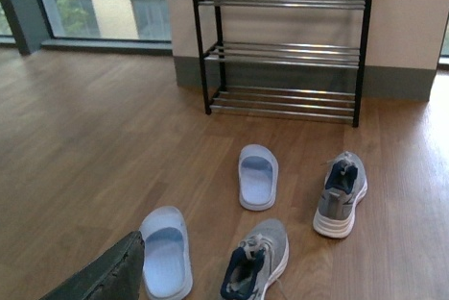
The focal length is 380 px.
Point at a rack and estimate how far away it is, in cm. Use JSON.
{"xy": [311, 104], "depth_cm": 142.5}
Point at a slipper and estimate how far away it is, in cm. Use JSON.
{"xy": [168, 275], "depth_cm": 73.2}
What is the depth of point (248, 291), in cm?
59.9
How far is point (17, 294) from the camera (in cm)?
72.9
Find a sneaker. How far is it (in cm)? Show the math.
Location: (259, 260)
Opposite edges: (225, 276), (265, 291)
Size in the image = √((265 − 225)² + (291 − 276)²) = 43 px
Real size ≈ 7.2 cm
Depth = focal length × real size / size in the image = 380 × 7.2 / 43 = 63.6 cm
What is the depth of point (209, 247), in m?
0.817
